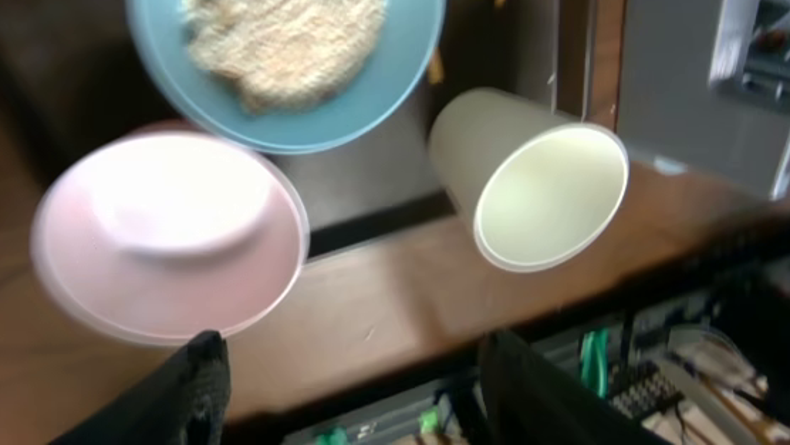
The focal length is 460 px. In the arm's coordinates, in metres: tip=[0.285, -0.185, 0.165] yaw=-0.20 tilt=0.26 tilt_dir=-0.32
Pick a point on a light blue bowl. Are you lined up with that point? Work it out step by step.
Light blue bowl: at (279, 132)
Where the gripper would land: (275, 132)
Offset right in the image ≈ 0.002 m
Offset up in the image ≈ -0.001 m
Image right, in the arm's axes = (cos(yaw), sin(yaw)) = (cos(-0.20), sin(-0.20)) = (0.980, -0.199)
Image up, in the arm's axes = (-sin(yaw), cos(yaw)) = (0.199, 0.980)
Move = offset right * image right + offset up * image up = 0.002 * (0.980, -0.199) + (-0.001) * (0.199, 0.980) = (0.002, -0.001) m
Target = tip + move = (0.285, -0.185) + (0.002, -0.001) = (0.287, -0.186) m
Distance to move = sqrt(0.002^2 + (-0.001)^2) = 0.002 m
Lined up (within 0.02 m)? 0.002 < 0.02, so yes
